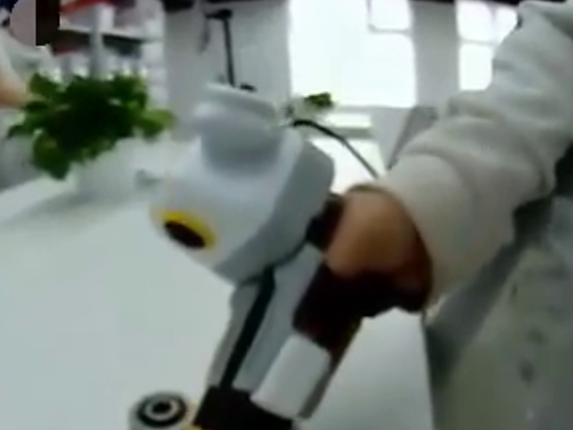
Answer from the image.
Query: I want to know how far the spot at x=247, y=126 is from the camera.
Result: It's 0.180 m away.
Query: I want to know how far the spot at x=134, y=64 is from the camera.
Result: It's 4.070 m away.
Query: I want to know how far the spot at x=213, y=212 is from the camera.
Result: It's 0.181 m away.
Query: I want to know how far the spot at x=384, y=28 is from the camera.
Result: It's 4.905 m away.
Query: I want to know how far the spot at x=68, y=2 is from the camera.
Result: It's 3.401 m away.
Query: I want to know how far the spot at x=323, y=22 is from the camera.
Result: It's 5.011 m away.
